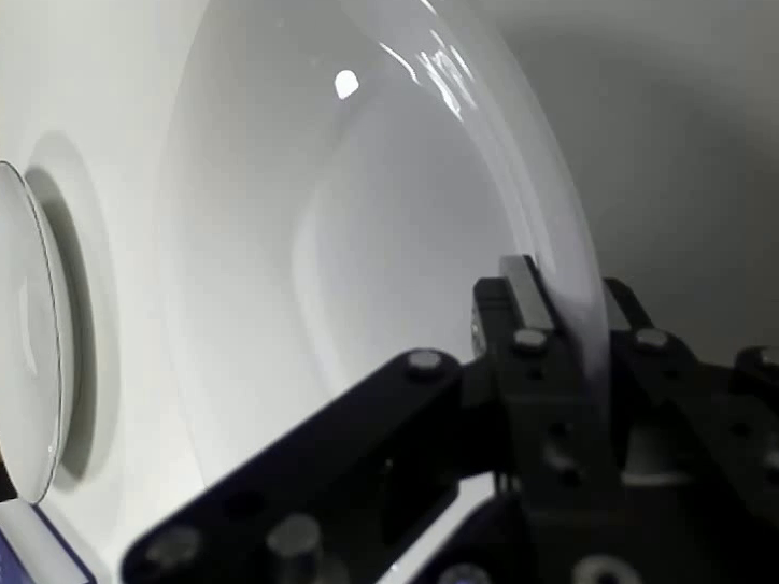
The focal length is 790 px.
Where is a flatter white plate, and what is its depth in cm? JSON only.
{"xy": [18, 271], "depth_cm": 56.5}
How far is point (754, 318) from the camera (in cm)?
16.3
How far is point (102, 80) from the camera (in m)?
0.45
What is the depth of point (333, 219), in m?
0.26
